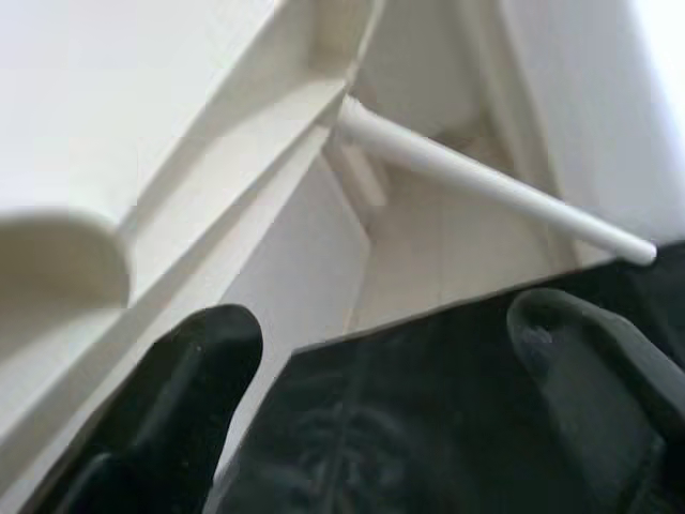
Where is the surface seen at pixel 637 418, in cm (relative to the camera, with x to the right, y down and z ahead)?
(4.4, 2.4, 6.5)

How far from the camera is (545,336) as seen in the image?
90 mm

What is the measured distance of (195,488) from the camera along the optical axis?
0.235 ft

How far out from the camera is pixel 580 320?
0.258ft

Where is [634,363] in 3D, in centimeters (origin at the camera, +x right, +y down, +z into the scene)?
(4.4, 1.6, 6.6)

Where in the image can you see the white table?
(161,138)

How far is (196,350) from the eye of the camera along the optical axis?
0.07 m

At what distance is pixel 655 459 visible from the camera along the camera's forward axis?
62mm

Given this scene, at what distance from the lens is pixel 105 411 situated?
64mm

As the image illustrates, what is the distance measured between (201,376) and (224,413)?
0.01 metres

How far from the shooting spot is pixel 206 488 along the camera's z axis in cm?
7.7

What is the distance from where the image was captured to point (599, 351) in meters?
0.07

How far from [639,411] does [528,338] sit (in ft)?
0.11

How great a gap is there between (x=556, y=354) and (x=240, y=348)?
0.207ft
